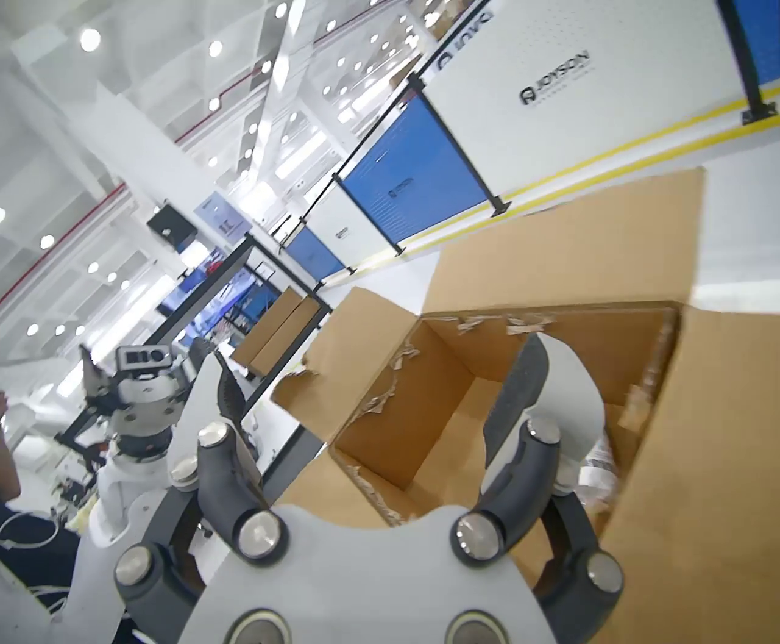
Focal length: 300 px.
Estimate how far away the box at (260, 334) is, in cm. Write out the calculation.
Physical size ≈ 29.3 cm
Edge pixels: (238, 362), (295, 291)
Apparent size = √((295 − 238)² + (362 − 291)²) = 91 px
Distance = focal length × physical size / apparent size = 300 × 29.3 / 91 = 96.6 cm
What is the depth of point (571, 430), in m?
0.079
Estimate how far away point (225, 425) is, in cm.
9.0
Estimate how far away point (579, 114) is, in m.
1.586
